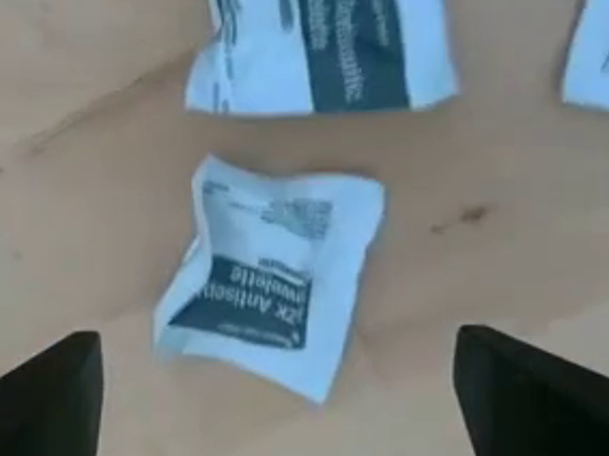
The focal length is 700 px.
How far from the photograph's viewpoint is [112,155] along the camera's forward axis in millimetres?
148

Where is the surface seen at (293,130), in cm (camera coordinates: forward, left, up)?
(14.8, 0.3, 2.1)

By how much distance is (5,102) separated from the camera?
14.2 centimetres

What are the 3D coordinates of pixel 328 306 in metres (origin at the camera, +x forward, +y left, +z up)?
(0.160, -0.005, -0.018)

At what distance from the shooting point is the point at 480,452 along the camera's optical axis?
4.00 inches

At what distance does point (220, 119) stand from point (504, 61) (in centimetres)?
5.8

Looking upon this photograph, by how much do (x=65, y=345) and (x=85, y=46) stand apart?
2.76 inches

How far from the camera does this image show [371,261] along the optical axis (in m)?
0.160

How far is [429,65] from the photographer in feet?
0.467

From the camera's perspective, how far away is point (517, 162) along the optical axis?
15.4 cm

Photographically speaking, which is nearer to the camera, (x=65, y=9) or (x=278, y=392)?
(x=65, y=9)

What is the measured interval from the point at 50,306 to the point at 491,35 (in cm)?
11.4

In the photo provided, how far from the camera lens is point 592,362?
17.3cm

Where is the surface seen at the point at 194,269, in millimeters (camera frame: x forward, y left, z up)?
(156, 25, -10)

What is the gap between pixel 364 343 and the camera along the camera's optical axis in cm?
16.8

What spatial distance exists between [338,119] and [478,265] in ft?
0.153

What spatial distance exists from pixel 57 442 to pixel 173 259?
3.13 inches

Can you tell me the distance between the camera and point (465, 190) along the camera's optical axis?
155 mm

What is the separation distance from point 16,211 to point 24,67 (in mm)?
33
